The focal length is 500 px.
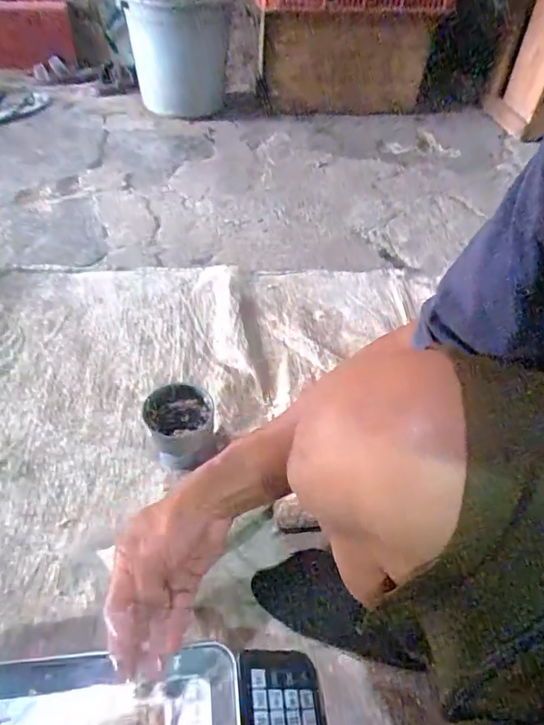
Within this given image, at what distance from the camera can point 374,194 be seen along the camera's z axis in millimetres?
1340

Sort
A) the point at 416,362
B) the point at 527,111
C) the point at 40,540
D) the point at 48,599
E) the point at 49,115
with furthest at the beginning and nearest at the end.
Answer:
the point at 49,115 → the point at 527,111 → the point at 40,540 → the point at 48,599 → the point at 416,362

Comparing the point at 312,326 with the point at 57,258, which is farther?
the point at 57,258

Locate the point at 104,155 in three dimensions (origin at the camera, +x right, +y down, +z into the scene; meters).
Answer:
(-0.508, -0.630, 1.528)

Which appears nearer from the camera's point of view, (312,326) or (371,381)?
(371,381)

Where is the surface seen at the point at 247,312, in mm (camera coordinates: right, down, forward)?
(-46, -94, 946)

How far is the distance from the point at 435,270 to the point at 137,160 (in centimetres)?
90.7

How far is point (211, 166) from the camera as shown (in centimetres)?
142.1

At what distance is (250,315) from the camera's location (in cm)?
94.5

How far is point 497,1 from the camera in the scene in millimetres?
1701

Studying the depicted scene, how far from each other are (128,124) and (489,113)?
1.244 metres

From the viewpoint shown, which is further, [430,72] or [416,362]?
[430,72]

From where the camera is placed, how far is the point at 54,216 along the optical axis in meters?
1.255

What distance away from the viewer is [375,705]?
524mm

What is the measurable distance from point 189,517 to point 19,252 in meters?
0.897

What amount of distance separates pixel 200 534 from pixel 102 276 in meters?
0.771

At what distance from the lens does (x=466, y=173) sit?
57.11 inches

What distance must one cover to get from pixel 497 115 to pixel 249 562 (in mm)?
1687

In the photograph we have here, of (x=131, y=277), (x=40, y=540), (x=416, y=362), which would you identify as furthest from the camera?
(x=131, y=277)

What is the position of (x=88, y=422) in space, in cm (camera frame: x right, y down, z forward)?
(-28.4, 9.3, 77.9)

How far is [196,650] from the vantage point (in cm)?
44.9

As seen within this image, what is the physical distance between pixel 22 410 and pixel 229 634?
18.73 inches

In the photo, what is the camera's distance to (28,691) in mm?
427
